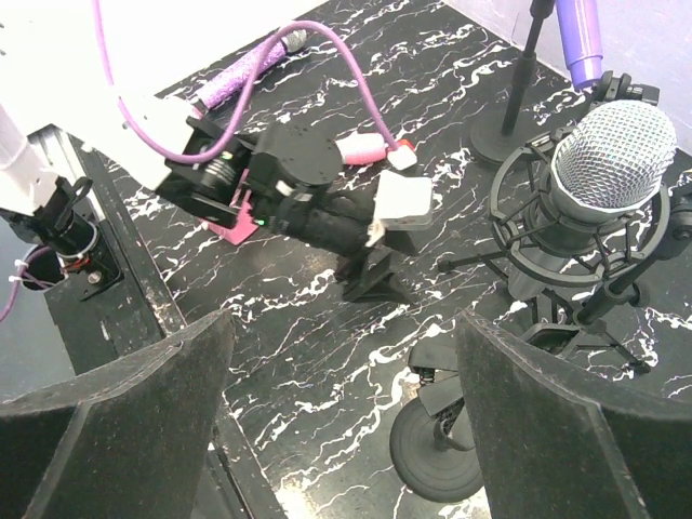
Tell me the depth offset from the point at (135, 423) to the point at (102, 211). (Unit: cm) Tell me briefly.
Relative to the point at (135, 423), the point at (102, 211) is further back by 60.7 cm.
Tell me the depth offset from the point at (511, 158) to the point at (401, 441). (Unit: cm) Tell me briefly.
Relative to the point at (511, 158), the point at (401, 441) is further back by 19.4 cm.
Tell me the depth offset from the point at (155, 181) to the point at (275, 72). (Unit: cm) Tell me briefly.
Relative to the point at (155, 181), the point at (275, 72) is further back by 42.0 cm.
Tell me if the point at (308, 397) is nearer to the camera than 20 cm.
no
